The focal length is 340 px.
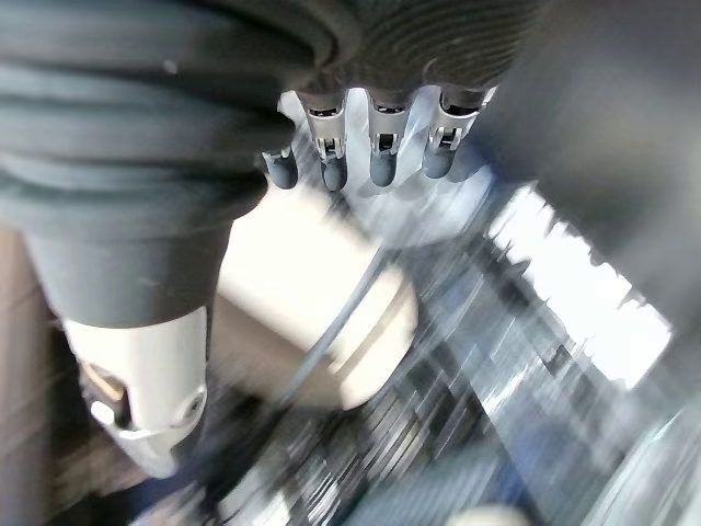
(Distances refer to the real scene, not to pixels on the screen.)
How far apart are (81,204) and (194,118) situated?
0.076ft

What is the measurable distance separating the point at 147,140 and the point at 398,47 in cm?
5.3

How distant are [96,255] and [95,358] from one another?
3.9 centimetres

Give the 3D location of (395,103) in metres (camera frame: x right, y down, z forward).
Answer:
(0.021, -0.060, 0.119)

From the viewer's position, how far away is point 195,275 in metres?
0.07

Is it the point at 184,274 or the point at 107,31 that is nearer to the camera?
the point at 107,31

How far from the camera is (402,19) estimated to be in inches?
2.59

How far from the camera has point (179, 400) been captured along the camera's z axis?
10.5cm

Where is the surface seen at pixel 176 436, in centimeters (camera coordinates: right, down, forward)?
(-5.8, 5.8, 12.9)

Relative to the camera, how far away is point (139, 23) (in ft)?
0.14

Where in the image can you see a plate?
(319, 296)

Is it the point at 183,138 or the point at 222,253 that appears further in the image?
the point at 222,253

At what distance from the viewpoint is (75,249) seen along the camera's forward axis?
0.06 meters

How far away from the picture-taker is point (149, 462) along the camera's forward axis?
0.14m

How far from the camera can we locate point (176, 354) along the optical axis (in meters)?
0.09

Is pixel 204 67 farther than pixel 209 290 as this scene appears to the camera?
No

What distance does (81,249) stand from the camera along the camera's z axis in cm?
6.1
